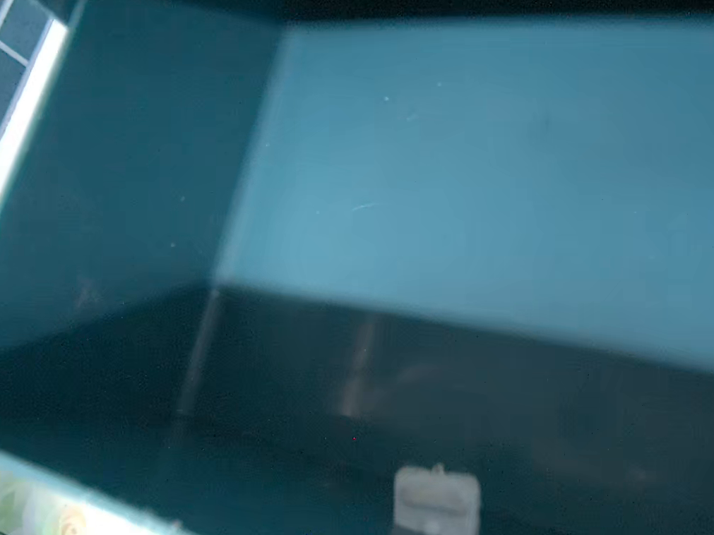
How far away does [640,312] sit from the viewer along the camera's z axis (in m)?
0.107

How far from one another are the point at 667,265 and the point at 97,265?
5.43 inches

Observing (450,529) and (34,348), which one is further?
(34,348)

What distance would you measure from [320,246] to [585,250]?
0.075 metres

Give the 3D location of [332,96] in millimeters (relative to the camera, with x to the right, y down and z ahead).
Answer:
(-6, -48, 149)

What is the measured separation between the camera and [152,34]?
0.125 m

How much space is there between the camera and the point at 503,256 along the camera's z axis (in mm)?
122

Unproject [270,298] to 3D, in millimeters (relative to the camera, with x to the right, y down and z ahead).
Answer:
(-25, 9, 149)

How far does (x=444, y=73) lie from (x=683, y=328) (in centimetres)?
8.9

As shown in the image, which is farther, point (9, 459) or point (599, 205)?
point (599, 205)

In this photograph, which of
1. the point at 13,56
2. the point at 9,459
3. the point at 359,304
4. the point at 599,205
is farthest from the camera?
the point at 13,56

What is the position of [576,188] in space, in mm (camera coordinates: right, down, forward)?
(56, -19, 115)

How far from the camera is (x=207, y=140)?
142 mm

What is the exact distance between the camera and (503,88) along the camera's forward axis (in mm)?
126

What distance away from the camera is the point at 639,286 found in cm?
10.7

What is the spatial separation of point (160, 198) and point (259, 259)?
32mm

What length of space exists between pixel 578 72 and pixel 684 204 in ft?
0.134

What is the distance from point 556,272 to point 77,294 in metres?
0.117

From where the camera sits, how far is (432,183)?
13.2cm

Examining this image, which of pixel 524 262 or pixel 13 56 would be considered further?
pixel 13 56

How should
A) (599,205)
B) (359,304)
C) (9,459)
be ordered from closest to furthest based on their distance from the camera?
(9,459) < (599,205) < (359,304)

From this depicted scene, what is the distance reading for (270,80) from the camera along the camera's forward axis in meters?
0.156

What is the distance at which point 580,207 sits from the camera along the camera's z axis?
0.374ft
